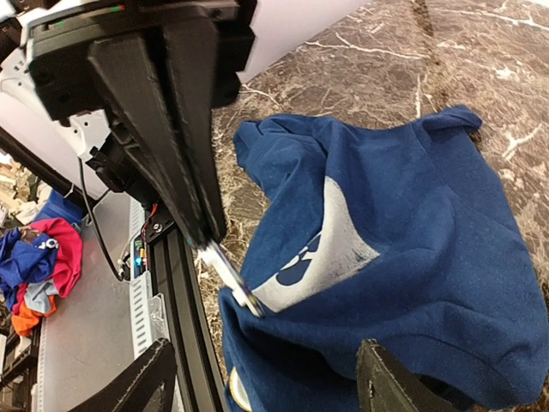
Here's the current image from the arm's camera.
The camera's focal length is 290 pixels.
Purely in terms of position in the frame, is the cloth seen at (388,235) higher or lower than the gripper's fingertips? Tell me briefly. In the frame, the cloth seen at (388,235) appears higher than the gripper's fingertips.
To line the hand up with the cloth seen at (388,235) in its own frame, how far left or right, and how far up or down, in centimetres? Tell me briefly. Go 9.4 centimeters to the right and 2.6 centimeters down.
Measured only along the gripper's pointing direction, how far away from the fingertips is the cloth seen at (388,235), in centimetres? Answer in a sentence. Only counting the approach direction, the cloth seen at (388,235) is forward of the fingertip plane by 12.3 centimeters.
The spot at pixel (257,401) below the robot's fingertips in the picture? Yes.
